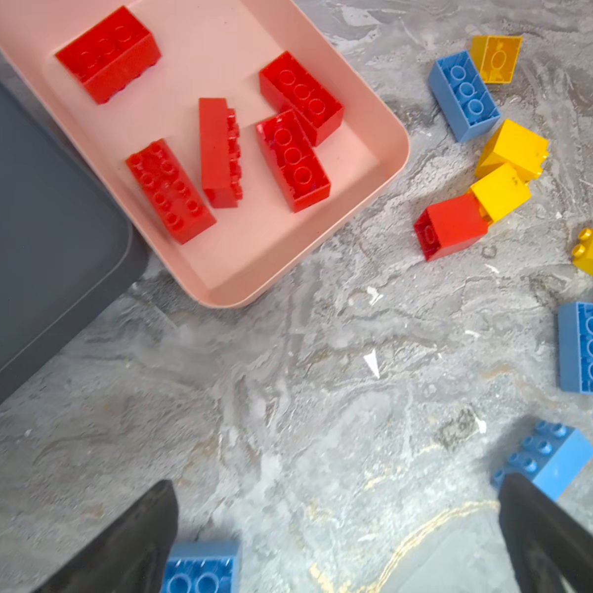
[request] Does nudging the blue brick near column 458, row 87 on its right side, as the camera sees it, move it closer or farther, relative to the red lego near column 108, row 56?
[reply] closer
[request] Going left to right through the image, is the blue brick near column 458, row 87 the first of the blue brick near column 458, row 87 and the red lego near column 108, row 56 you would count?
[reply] no
